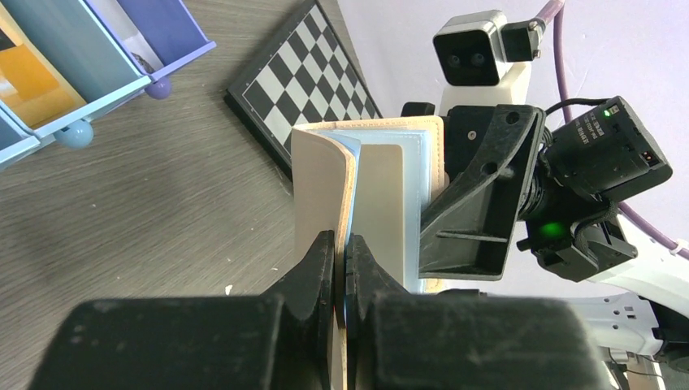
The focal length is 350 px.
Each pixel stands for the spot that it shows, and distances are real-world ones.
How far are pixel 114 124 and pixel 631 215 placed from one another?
17.56 inches

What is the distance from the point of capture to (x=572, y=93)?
0.618 m

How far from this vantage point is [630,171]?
230 millimetres

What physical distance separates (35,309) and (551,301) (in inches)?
10.57

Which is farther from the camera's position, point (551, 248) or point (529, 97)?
point (529, 97)

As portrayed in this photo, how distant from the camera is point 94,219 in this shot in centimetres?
24.0

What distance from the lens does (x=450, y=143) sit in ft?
0.764

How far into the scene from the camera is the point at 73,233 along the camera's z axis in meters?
0.228

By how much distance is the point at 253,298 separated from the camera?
0.112 ft

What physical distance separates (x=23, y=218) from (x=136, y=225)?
0.219 ft

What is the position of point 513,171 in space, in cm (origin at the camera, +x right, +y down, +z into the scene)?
(9.4, -1.3, 19.4)

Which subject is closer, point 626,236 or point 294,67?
point 626,236

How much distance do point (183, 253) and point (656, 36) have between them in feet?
2.444

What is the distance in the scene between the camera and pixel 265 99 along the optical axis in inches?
15.66

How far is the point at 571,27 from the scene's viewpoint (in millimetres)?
586

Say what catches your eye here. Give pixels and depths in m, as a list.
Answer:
- orange card [28, 77]: 0.202 m
- blue tray [122, 77]: 0.215 m
- card holder [382, 195]: 0.159 m
- checkerboard [313, 77]: 0.499 m

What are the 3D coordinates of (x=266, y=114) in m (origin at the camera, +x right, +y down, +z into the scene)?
(-0.088, -0.090, 0.392)
